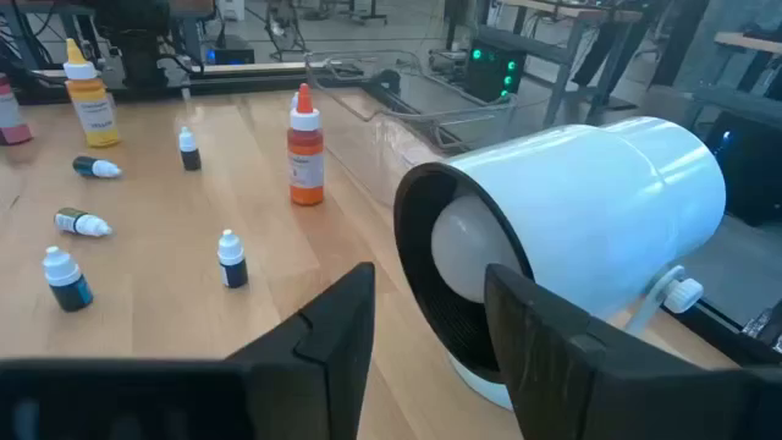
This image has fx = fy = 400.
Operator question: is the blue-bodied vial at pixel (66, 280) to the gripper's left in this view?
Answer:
yes
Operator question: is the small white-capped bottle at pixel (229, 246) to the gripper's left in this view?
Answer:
yes
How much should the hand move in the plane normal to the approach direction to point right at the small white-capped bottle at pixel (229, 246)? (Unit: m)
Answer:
0.125 to the left; 0.061 down
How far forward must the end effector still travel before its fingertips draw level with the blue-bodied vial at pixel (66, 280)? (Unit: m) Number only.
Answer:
0.130
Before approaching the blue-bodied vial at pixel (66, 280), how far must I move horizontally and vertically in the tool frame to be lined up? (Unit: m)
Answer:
0.223 to the left; 0.072 down
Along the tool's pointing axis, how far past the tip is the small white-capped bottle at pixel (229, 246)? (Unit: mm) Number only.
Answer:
161
